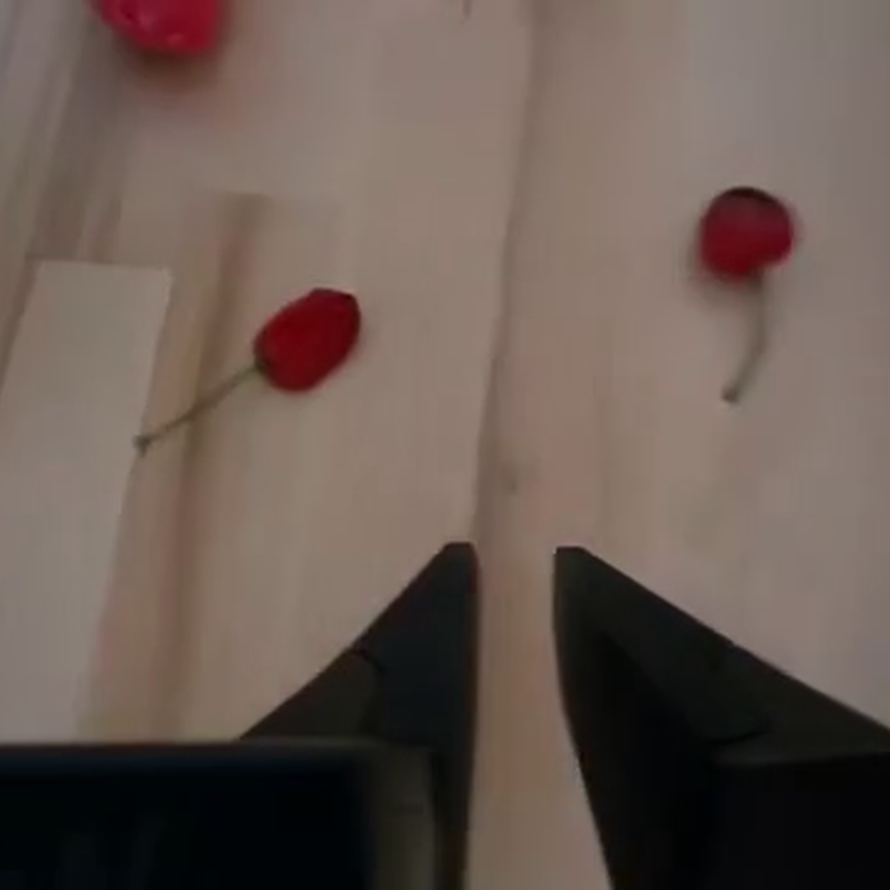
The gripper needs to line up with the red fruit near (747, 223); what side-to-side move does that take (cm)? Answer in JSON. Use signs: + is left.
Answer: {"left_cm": -6.7}
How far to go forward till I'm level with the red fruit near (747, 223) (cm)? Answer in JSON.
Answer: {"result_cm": 11.4}
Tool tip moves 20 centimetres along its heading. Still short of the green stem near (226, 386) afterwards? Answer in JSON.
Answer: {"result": false}
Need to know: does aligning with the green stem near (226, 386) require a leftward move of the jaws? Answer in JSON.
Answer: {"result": true}
